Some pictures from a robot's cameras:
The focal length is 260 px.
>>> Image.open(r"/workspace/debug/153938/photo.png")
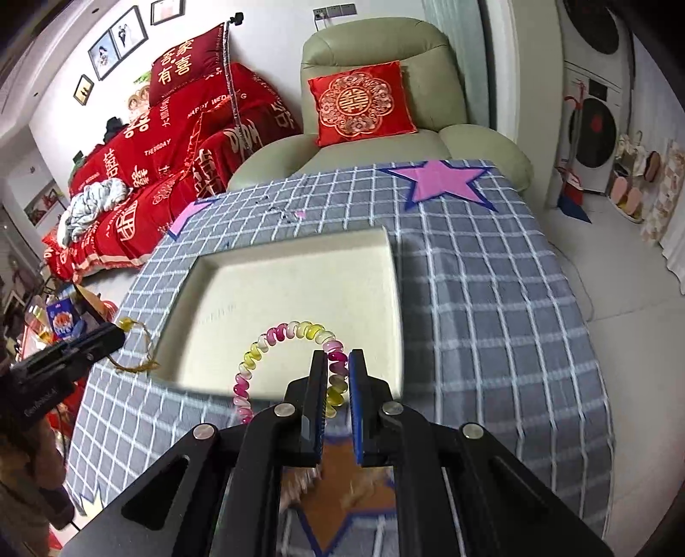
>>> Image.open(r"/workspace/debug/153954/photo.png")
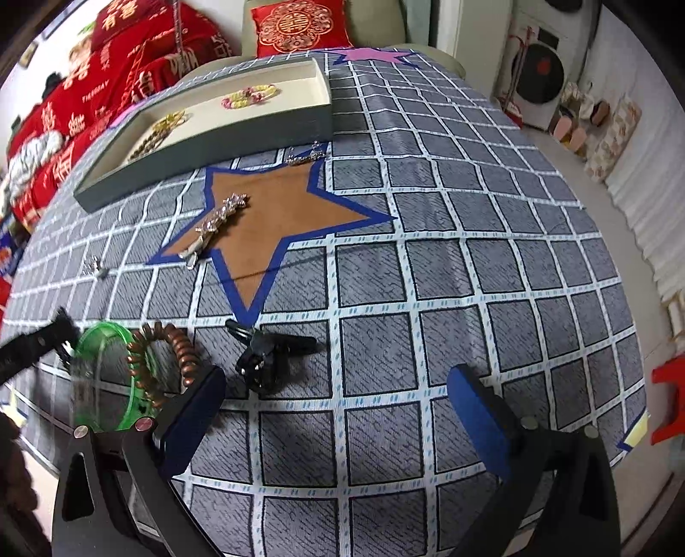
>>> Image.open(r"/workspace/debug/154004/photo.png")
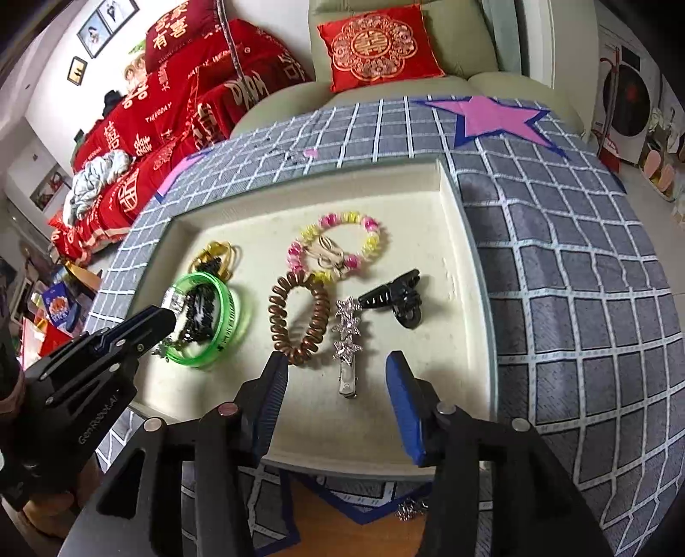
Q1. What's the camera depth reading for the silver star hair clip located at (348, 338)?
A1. The silver star hair clip located at (348, 338) sits about 6.2 in away.

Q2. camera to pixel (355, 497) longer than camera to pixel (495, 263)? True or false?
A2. False.

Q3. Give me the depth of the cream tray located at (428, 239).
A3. Approximately 7.1 in.

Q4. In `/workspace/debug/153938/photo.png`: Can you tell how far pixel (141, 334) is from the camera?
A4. It's about 13.6 in away.

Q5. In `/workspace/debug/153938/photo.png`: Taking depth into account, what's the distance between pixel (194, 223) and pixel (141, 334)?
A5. ~11.6 in

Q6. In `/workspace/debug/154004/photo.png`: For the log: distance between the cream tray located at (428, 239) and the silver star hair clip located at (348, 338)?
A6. roughly 3.6 in

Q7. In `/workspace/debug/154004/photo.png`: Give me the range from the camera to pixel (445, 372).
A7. Close to 5.3 in.

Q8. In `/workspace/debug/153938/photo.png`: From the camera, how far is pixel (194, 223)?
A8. The depth is 20.9 in.

